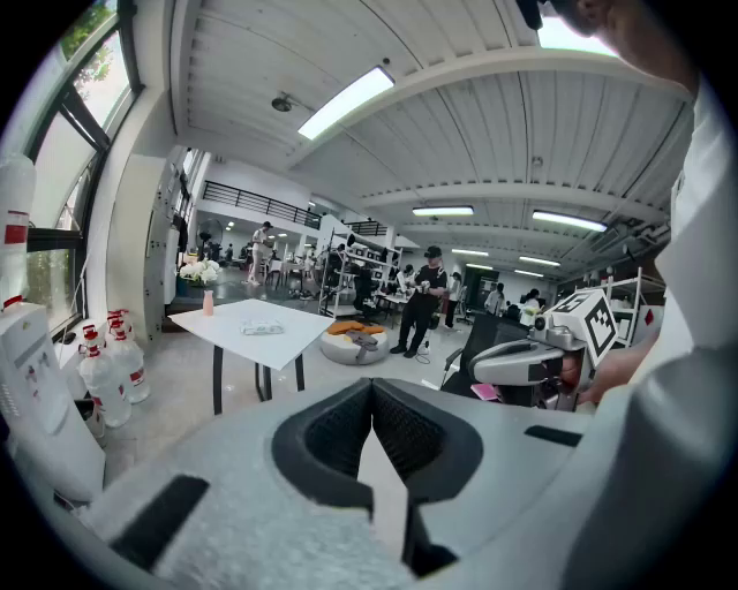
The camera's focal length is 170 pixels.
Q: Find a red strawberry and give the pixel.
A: I don't see the red strawberry anywhere in the frame.
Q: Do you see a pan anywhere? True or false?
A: False.
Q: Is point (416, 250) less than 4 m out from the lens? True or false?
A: False.
